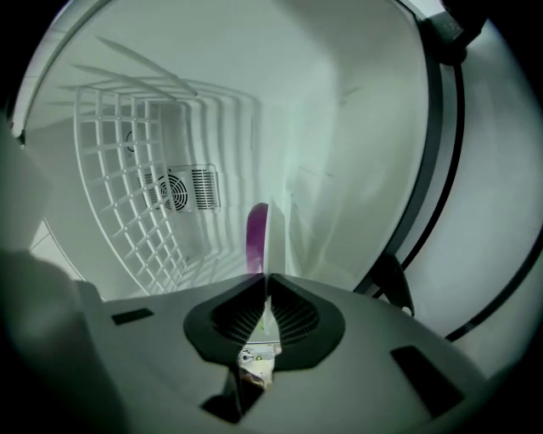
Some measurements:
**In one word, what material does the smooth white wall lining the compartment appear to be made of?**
Plastic

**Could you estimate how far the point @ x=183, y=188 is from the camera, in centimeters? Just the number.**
23.4

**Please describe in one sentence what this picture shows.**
A wide-angle view past a gripper shows the inside of a white, box-like compartment containing a white wire rack, a purple item and a vent-like panel on the far wall.

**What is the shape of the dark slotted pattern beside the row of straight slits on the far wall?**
Round, with concentric rings

